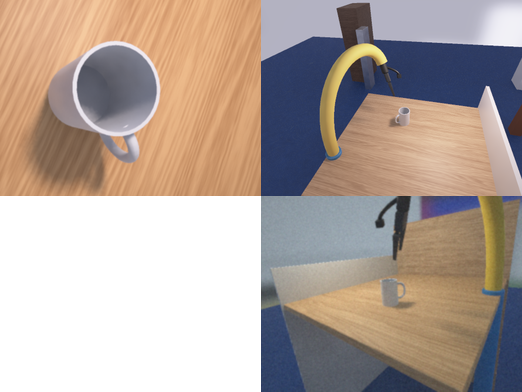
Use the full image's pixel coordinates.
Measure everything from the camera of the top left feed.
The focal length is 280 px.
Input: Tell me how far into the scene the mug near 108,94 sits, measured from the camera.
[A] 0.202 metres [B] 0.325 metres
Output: B
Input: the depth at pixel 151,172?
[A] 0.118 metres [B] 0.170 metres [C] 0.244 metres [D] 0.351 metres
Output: D
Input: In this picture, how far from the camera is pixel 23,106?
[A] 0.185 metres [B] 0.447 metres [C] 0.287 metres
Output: C
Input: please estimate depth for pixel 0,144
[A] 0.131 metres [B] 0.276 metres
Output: B
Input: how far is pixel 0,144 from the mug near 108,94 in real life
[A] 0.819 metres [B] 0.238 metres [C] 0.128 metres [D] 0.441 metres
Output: C
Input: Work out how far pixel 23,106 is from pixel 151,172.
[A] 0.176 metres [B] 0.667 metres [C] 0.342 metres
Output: A
